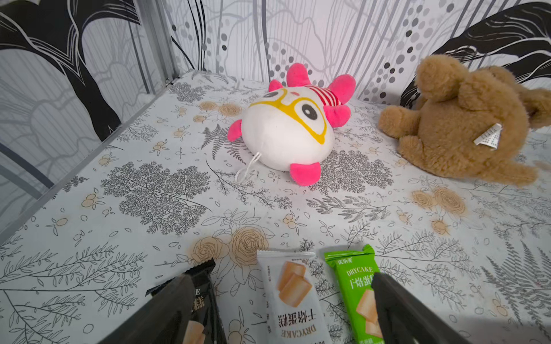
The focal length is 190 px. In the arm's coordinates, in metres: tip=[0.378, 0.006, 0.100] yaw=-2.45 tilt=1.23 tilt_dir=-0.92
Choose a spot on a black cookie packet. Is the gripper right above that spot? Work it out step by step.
Black cookie packet: pixel (203, 330)
Where the gripper would land: (264, 318)
Error right in the image ≈ -0.045 m
Error up in the image ≈ -0.010 m
Image right, in the arm's axes = (cos(yaw), sin(yaw)) = (cos(-2.45), sin(-2.45)) = (-0.770, -0.638)
Image up, in the arm's axes = (-sin(yaw), cos(yaw)) = (0.638, -0.770)
Move = error right × image right + error up × image up = -0.045 × (-0.770, -0.638) + (-0.010) × (0.638, -0.770) = (0.028, 0.036) m
New position = tip + move = (0.378, 0.006) + (0.028, 0.036) = (0.406, 0.042) m
Length of the move = √(0.028² + 0.036²) = 0.046 m
Lined up (within 0.02 m)? 0.046 ≥ 0.02, so no
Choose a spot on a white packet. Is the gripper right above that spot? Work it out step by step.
White packet: pixel (295, 320)
Where the gripper would land: (264, 318)
Error right in the image ≈ 0.024 m
Error up in the image ≈ -0.003 m
Image right, in the arm's axes = (cos(yaw), sin(yaw)) = (cos(-2.45), sin(-2.45)) = (-0.770, -0.638)
Image up, in the arm's axes = (-sin(yaw), cos(yaw)) = (0.638, -0.770)
Move = error right × image right + error up × image up = 0.024 × (-0.770, -0.638) + (-0.003) × (0.638, -0.770) = (-0.020, -0.013) m
New position = tip + move = (0.378, 0.006) + (-0.020, -0.013) = (0.358, -0.007) m
Length of the move = √((-0.020)² + (-0.013)²) = 0.024 m
Lined up (within 0.02 m)? 0.024 ≥ 0.02, so no
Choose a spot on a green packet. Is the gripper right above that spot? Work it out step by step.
Green packet: pixel (354, 267)
Where the gripper would land: (264, 318)
Error right in the image ≈ 0.085 m
Error up in the image ≈ 0.039 m
Image right, in the arm's axes = (cos(yaw), sin(yaw)) = (cos(-2.45), sin(-2.45)) = (-0.770, -0.638)
Image up, in the arm's axes = (-sin(yaw), cos(yaw)) = (0.638, -0.770)
Move = error right × image right + error up × image up = 0.085 × (-0.770, -0.638) + 0.039 × (0.638, -0.770) = (-0.041, -0.084) m
New position = tip + move = (0.378, 0.006) + (-0.041, -0.084) = (0.337, -0.078) m
Length of the move = √((-0.041)² + (-0.084)²) = 0.093 m
Lined up (within 0.02 m)? 0.093 ≥ 0.02, so no
